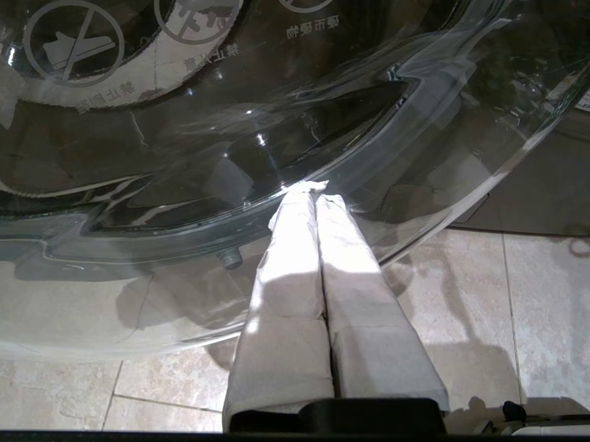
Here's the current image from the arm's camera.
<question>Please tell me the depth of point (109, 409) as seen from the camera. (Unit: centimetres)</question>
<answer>About 64.4 centimetres</answer>
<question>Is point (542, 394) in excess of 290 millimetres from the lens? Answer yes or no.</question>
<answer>Yes</answer>
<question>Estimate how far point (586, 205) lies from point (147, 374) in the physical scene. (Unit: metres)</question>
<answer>About 0.792 metres</answer>
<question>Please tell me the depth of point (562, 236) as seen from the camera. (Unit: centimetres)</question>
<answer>About 79.2 centimetres</answer>
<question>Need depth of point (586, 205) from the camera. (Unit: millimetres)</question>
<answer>About 687 millimetres</answer>
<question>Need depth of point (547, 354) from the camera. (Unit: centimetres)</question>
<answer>About 69.6 centimetres</answer>
